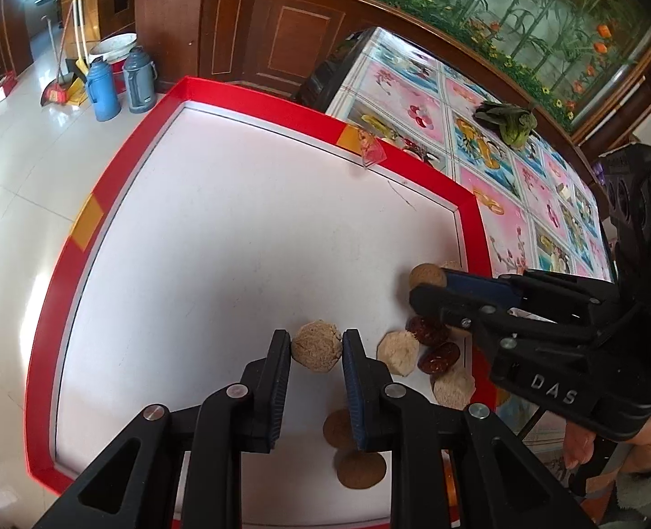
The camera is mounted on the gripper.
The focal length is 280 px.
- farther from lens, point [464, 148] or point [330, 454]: Point [464, 148]
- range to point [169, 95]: 0.136 metres
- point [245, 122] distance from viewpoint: 0.182 metres
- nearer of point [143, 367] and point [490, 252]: Point [143, 367]
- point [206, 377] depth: 0.117 metres
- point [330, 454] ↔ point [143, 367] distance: 0.105 metres
